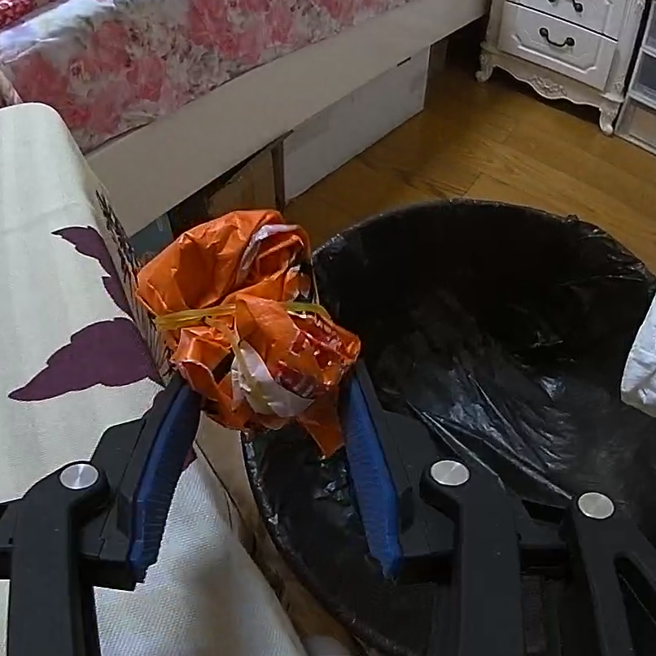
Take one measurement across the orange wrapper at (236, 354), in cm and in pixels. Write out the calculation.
Real span ≈ 3.4 cm
Endpoints: (186, 381), (322, 309)
Span in the image = √((322 − 186)² + (381 − 309)²) = 154 px
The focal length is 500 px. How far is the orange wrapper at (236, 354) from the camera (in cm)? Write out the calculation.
Distance from the camera = focal length × real span / span in the image = 500 × 3.4 / 154 = 11.0 cm
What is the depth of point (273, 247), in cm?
11.7
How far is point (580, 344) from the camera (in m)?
0.300
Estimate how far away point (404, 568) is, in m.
0.061
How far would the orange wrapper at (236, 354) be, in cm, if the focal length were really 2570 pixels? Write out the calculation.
Distance from the camera = focal length × real span / span in the image = 2570 × 3.4 / 154 = 56.7 cm
